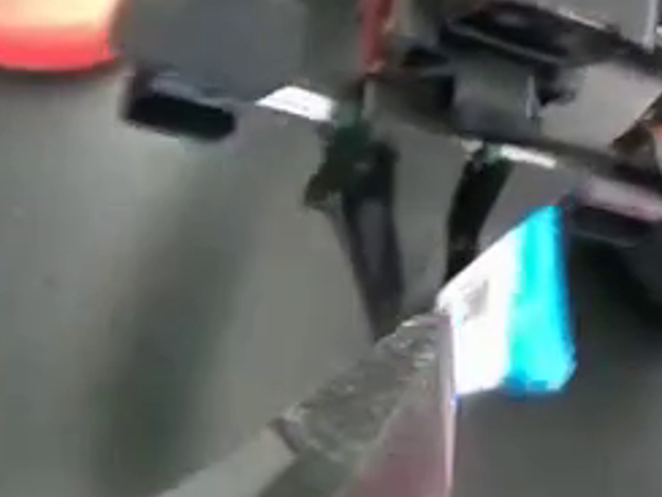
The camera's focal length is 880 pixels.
How far away from the viewer does point (x=468, y=251) sit? Answer: 0.249 m
How far away from the viewer does point (x=535, y=419) sit? Answer: 0.462 m
How far away from the viewer does point (x=74, y=316) sit? Answer: 0.396 m
